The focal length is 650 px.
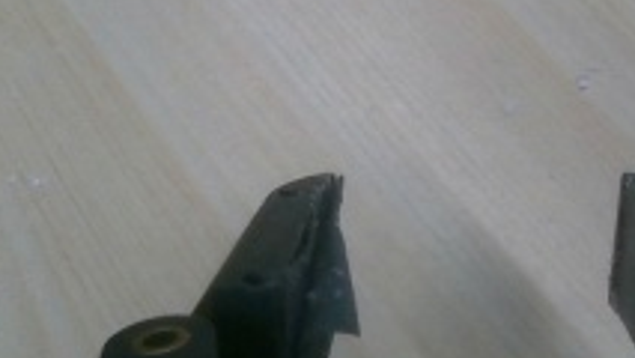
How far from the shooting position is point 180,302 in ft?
0.453

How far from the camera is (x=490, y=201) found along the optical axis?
13.6 cm

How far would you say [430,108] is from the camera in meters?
0.143

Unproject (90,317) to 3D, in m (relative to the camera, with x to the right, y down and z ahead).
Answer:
(-0.045, 0.028, 0.139)

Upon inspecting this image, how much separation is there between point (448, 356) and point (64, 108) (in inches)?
3.92

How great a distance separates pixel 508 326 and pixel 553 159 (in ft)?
0.124

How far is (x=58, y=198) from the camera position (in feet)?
0.483

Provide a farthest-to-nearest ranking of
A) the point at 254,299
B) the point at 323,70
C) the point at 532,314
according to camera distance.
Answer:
the point at 323,70
the point at 532,314
the point at 254,299

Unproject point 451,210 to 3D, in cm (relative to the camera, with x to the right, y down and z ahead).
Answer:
(2.9, 0.7, 13.6)

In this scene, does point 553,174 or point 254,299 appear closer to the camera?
point 254,299

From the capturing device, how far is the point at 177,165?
0.146 metres

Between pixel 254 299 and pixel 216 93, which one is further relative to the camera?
pixel 216 93

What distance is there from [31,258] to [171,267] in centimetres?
2.9

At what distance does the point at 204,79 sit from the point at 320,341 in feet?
0.266

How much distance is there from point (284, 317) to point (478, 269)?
0.234 feet

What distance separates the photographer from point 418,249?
13.5cm

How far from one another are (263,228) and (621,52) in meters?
0.101

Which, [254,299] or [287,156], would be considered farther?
[287,156]

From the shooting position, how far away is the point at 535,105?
140 millimetres

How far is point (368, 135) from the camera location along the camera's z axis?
0.469 feet

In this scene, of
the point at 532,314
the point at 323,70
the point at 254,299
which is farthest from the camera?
the point at 323,70

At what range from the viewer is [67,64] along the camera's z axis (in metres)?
0.156

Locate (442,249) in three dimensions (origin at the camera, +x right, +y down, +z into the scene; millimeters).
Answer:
(27, 15, 134)
